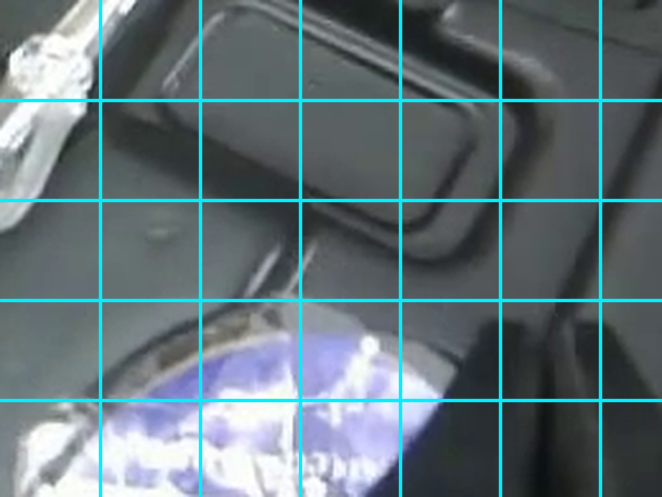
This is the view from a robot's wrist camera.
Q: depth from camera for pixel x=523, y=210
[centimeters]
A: 16.3 centimeters
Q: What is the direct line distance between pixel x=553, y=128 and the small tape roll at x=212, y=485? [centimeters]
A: 6.5 centimeters
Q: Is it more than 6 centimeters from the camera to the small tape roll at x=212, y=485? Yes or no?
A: yes
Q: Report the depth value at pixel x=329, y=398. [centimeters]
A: 14.1 centimeters
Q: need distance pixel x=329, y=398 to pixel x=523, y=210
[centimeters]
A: 3.9 centimeters
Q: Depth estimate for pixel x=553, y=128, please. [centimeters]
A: 16.8 centimeters
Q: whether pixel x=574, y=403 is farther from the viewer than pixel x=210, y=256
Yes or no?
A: no
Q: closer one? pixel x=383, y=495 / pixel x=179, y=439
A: pixel x=383, y=495
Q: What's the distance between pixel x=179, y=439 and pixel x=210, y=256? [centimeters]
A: 2.3 centimeters
